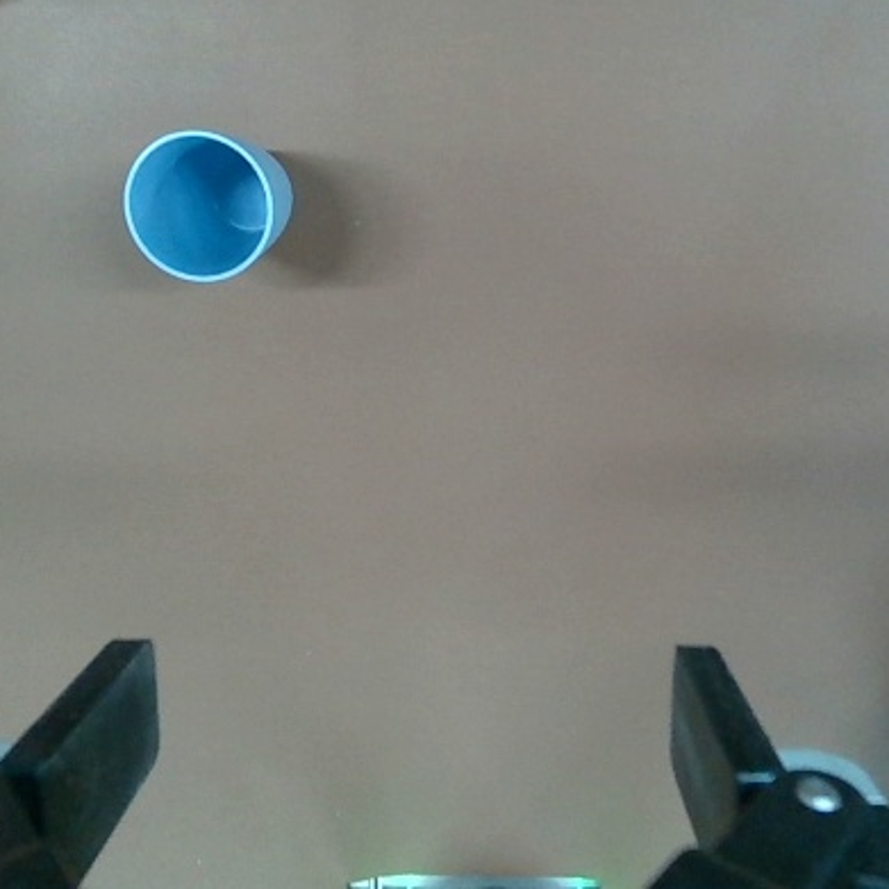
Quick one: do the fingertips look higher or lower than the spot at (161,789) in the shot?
Higher.
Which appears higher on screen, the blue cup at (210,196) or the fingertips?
The blue cup at (210,196).
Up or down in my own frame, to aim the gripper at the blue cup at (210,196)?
Up.
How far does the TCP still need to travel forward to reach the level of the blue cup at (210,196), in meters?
0.403 meters.
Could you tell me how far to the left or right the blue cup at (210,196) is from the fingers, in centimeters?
Left 15.5 centimeters.
